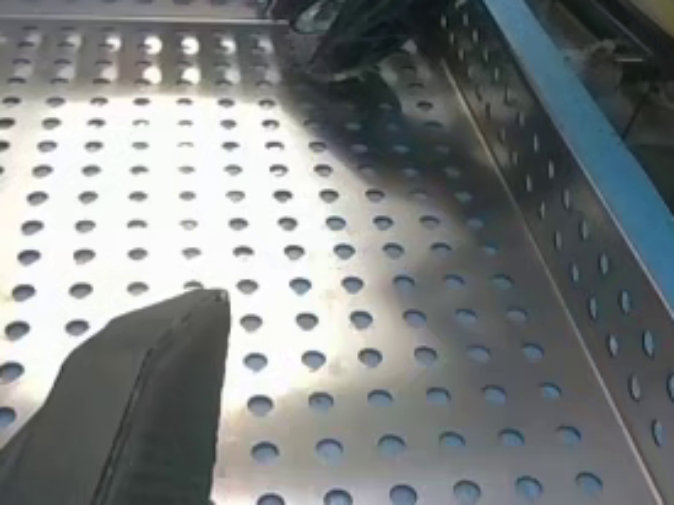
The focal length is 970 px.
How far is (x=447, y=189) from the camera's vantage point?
314 mm

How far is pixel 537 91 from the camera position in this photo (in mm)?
304

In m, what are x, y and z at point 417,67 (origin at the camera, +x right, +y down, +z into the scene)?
(0.032, -0.073, 0.381)

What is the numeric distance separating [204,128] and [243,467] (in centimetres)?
14.6

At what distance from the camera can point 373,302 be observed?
26.5 cm

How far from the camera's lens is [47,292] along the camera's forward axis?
0.842 ft

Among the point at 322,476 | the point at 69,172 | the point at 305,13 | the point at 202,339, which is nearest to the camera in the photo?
the point at 202,339

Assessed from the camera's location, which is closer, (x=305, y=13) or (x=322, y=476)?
(x=322, y=476)

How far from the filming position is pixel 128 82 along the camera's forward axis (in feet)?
1.139

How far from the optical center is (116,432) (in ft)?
0.246

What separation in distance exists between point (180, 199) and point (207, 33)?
111mm

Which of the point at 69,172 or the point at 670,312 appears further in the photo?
the point at 69,172

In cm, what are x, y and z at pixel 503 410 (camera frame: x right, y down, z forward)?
(4.1, 3.9, 23.7)

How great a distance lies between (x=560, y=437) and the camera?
23.3 cm

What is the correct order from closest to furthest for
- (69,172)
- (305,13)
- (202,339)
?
1. (202,339)
2. (69,172)
3. (305,13)

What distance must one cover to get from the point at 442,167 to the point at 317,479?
0.141 m

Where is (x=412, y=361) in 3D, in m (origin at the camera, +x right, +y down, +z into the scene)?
(0.020, 0.028, 0.248)

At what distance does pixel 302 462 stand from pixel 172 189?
0.114 metres

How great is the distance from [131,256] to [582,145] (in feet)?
0.470

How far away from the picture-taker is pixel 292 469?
0.217 meters

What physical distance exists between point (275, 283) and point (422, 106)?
0.120 m

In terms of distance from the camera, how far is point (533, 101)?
0.305 metres
